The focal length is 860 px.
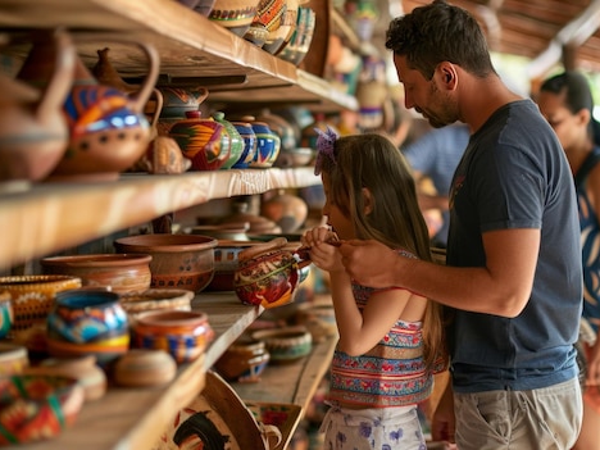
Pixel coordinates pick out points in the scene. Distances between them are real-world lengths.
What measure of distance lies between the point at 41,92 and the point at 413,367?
1.46m

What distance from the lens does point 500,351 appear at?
6.95ft

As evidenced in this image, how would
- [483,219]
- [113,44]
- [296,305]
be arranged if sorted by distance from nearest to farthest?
[113,44] < [483,219] < [296,305]

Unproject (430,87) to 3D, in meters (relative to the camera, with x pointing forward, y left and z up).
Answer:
(2.14, -0.32, 0.34)

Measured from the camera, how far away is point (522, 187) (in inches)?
75.5

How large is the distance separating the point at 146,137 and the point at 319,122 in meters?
2.52

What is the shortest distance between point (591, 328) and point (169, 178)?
2.18 metres

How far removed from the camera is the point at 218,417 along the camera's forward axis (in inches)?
90.5

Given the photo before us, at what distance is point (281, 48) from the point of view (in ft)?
8.65

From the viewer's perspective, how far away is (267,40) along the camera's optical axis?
2.44 m

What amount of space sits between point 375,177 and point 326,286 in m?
2.38

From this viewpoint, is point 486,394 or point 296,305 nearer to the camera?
point 486,394

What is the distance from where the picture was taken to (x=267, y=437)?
96.7 inches

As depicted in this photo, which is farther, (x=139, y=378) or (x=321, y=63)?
(x=321, y=63)

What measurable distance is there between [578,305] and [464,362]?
33cm

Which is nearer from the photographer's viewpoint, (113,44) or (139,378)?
(139,378)

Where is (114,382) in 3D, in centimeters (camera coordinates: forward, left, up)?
(135, 29, -25)

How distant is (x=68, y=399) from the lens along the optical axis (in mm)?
1122

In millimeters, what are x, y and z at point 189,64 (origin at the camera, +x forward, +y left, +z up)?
(1990, 256, 370)

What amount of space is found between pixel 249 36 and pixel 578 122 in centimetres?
157

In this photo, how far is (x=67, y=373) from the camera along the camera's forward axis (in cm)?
124

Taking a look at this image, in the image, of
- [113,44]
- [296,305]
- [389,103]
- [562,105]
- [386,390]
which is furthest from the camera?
[389,103]

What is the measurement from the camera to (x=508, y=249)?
1.90 m
